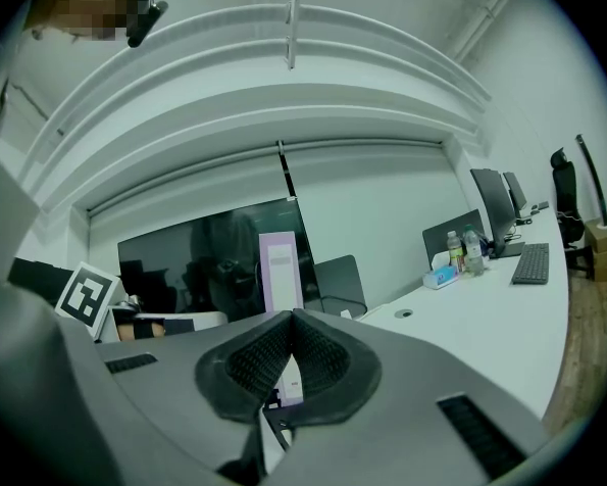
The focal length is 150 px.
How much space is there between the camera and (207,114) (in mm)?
660

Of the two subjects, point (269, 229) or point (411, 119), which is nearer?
point (269, 229)

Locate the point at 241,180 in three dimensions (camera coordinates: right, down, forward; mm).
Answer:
(-374, -377, 841)

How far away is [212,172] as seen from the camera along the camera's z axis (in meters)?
0.820

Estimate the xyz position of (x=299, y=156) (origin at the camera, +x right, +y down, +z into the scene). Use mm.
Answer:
(-22, -557, 911)

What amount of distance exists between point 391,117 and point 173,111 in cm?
144.1

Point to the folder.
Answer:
(280, 262)

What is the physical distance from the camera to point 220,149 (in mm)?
773

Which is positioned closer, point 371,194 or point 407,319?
point 407,319

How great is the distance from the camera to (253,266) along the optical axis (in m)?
0.382

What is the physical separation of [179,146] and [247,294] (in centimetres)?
90.8

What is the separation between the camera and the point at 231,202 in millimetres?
818

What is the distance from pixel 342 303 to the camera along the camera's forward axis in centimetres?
54.1

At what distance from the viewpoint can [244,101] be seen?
671 millimetres

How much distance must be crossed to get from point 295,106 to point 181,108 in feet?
2.301

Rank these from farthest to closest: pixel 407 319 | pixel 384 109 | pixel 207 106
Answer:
1. pixel 384 109
2. pixel 207 106
3. pixel 407 319

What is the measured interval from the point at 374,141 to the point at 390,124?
0.583 ft

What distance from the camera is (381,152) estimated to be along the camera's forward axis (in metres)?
1.014
